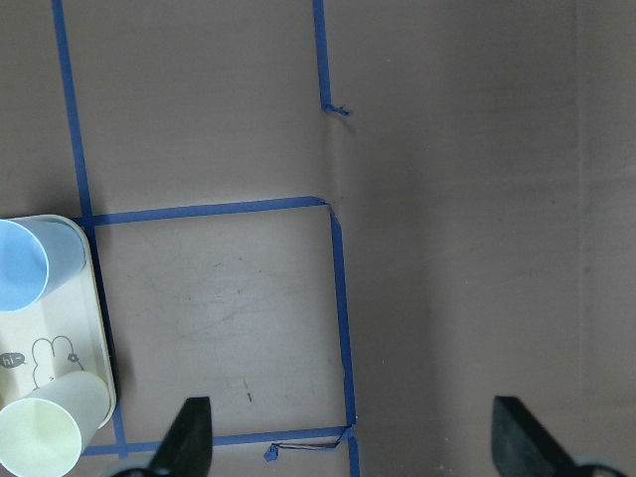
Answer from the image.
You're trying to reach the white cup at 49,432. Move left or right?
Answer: Left
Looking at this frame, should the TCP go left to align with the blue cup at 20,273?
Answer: Yep
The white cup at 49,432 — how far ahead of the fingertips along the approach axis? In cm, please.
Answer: 26.8 cm
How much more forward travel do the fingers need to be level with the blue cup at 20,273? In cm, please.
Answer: 26.7 cm
